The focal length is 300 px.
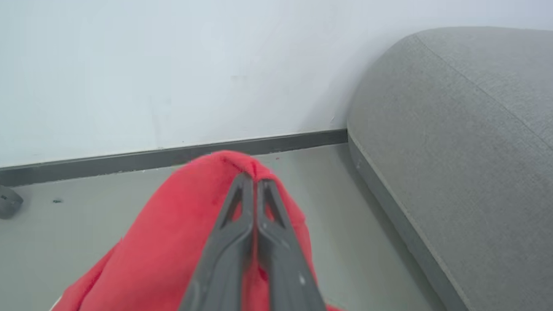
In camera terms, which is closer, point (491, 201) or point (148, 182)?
point (491, 201)

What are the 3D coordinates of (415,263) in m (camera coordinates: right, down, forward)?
(0.263, 0.205, 0.577)

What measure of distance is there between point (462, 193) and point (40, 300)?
25.02 inches

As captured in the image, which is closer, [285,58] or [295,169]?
[285,58]

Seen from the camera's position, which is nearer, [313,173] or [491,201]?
[491,201]

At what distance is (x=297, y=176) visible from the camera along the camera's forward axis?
2.236ft

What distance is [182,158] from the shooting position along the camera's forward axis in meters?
0.628

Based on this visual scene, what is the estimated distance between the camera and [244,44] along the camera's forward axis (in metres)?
0.495

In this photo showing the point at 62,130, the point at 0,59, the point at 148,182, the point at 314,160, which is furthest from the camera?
the point at 314,160

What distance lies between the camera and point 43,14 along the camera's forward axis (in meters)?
0.365

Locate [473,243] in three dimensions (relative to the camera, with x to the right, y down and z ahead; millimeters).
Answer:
(263, 118, 409)

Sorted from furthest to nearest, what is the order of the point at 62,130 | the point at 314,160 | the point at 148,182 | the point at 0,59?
the point at 314,160
the point at 148,182
the point at 62,130
the point at 0,59

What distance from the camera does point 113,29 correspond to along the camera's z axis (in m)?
0.409

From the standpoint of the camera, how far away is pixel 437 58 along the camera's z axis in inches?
18.96

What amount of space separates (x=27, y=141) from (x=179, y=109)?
268 mm

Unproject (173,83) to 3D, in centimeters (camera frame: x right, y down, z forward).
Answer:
(-17.3, -12.1, 50.2)

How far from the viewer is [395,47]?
1.847 feet

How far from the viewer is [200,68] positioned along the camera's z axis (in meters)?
0.499

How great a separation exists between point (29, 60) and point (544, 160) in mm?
669

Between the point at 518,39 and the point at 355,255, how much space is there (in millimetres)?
444

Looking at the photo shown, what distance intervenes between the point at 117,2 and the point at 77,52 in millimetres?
96

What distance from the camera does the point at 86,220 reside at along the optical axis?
20.07 inches

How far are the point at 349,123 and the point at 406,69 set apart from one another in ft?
0.542
